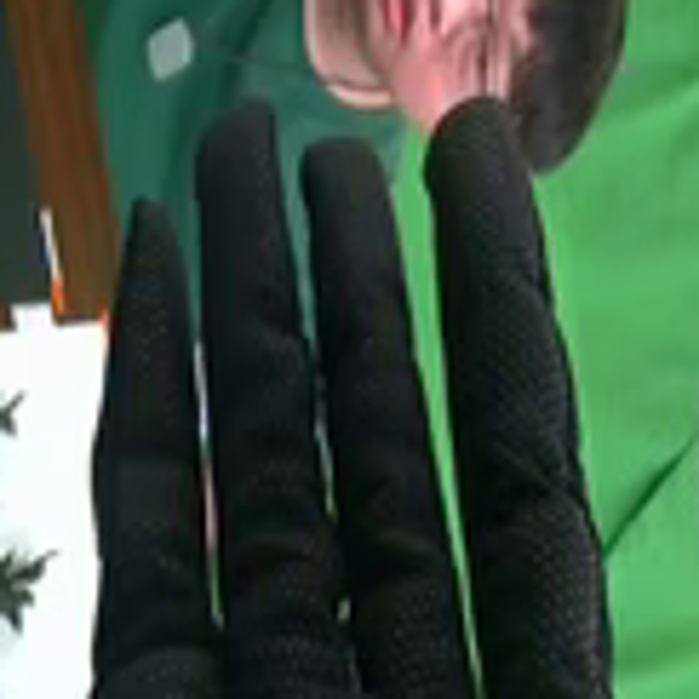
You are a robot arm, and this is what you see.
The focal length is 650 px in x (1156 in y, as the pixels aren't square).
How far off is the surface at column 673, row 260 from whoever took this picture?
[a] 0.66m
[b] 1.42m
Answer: b
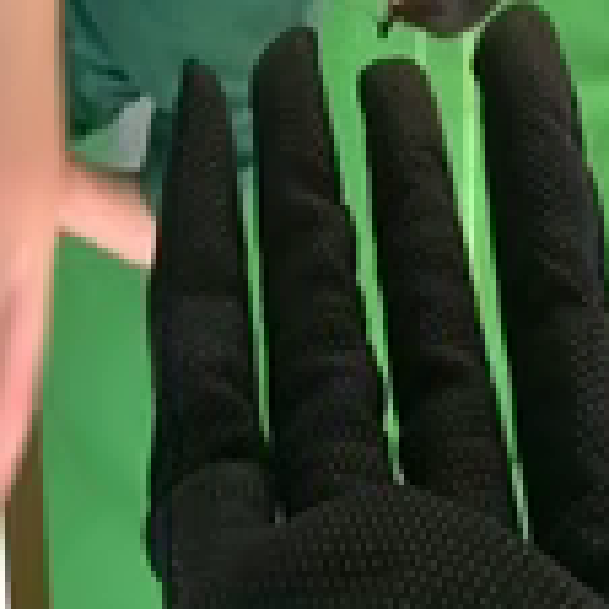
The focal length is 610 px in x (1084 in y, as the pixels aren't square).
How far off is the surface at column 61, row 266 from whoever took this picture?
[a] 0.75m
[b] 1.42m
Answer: b
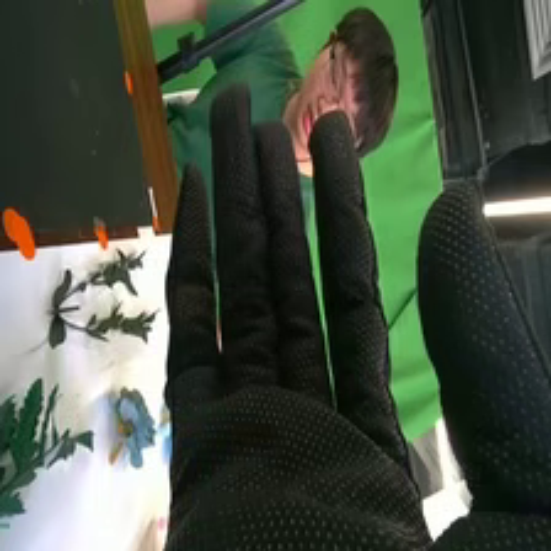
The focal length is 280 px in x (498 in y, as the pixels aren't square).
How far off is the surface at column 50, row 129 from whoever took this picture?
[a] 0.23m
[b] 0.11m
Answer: a
